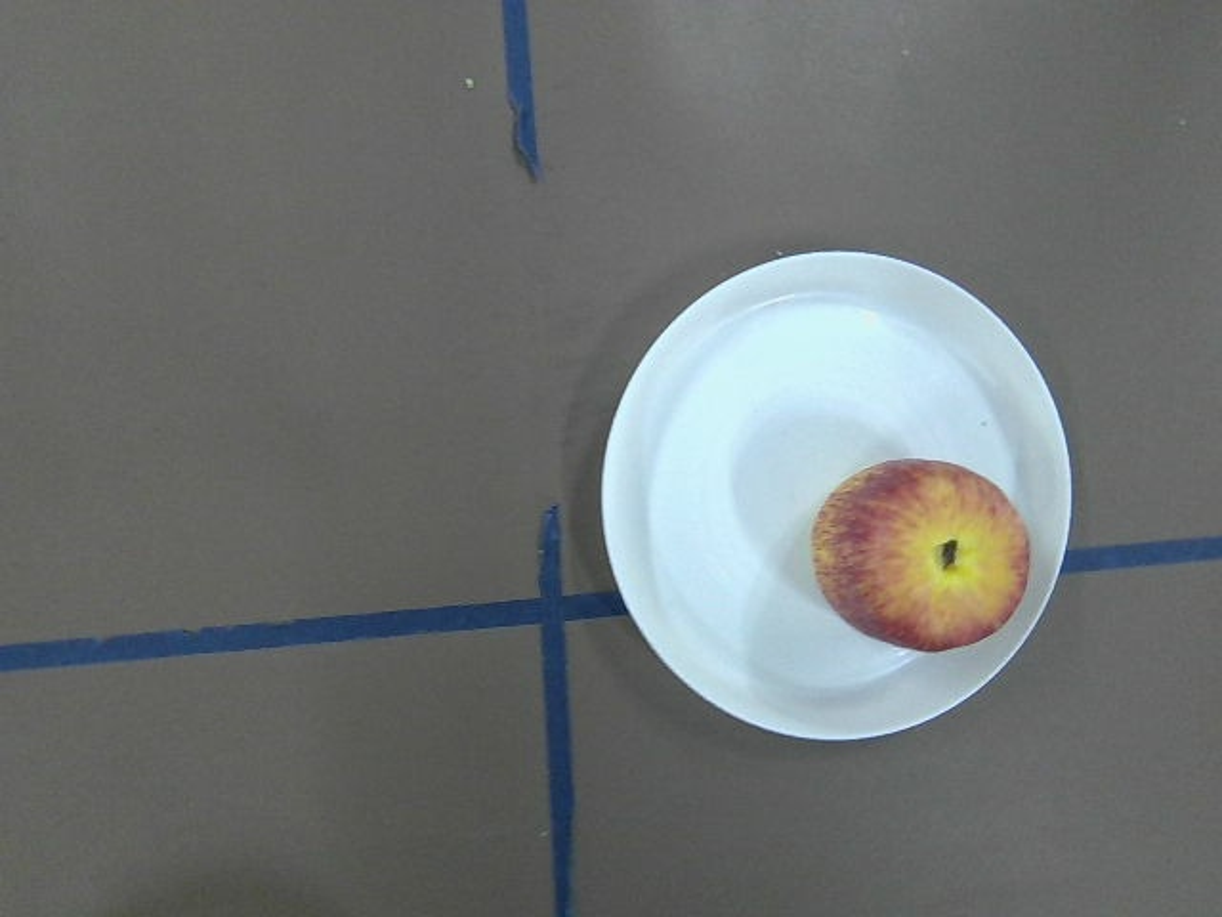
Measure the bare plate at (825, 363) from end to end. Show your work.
Actual size ≈ 18.8 cm
Opposite edges: (836, 253), (836, 738)
Size in pixels = 738 − 253 = 485 px
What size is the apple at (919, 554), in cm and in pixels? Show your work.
Actual size ≈ 7.2 cm
Opposite edges: (814, 554), (1028, 554)
Size in pixels = 1028 − 814 = 214 px
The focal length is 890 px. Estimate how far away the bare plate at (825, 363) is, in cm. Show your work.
Distance from the camera = focal length × actual size / size in pixels = 890 × 18.8 / 485 = 34.5 cm
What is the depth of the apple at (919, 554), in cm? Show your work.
Distance from the camera = focal length × actual size / size in pixels = 890 × 7.2 / 214 = 29.9 cm
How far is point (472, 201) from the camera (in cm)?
34.9
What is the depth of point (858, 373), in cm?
35.4
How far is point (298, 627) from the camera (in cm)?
33.6
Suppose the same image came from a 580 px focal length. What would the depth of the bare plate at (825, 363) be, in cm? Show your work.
Distance from the camera = focal length × actual size / size in pixels = 580 × 18.8 / 485 = 22.5 cm
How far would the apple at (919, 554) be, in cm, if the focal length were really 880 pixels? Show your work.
Distance from the camera = focal length × actual size / size in pixels = 880 × 7.2 / 214 = 29.6 cm
